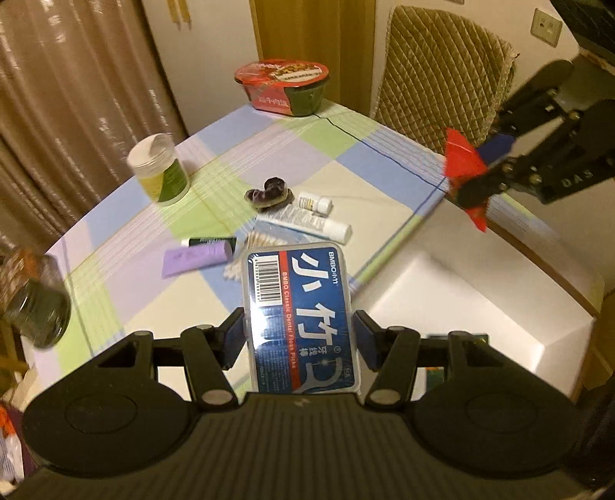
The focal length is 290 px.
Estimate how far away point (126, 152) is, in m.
1.191
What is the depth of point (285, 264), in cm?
13.9
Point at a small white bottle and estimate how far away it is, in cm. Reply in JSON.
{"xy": [321, 205], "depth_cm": 40.0}
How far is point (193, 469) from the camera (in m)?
0.037
